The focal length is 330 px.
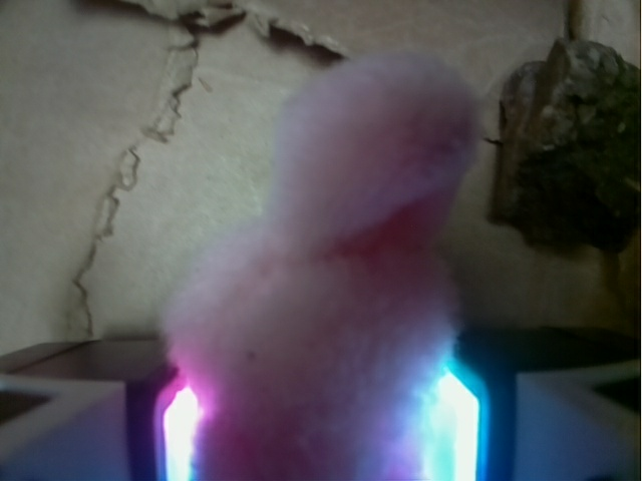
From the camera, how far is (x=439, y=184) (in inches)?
2.62

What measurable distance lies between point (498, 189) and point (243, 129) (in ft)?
0.178

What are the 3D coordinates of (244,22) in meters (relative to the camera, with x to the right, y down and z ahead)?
(-0.014, -0.050, 0.071)

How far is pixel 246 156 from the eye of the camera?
6.9cm

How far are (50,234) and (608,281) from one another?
12.0cm

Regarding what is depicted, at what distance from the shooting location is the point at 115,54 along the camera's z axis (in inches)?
2.78

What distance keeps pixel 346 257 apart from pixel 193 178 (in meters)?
0.035

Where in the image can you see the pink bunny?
(331, 302)

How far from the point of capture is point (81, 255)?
0.067 meters

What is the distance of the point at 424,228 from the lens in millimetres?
66

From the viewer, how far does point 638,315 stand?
0.060m

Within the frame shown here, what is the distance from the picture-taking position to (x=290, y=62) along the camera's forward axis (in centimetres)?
7.0

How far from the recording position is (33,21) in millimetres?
72

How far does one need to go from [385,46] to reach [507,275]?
0.180ft

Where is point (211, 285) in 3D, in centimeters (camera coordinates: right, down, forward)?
(-1.9, 0.8, 6.5)
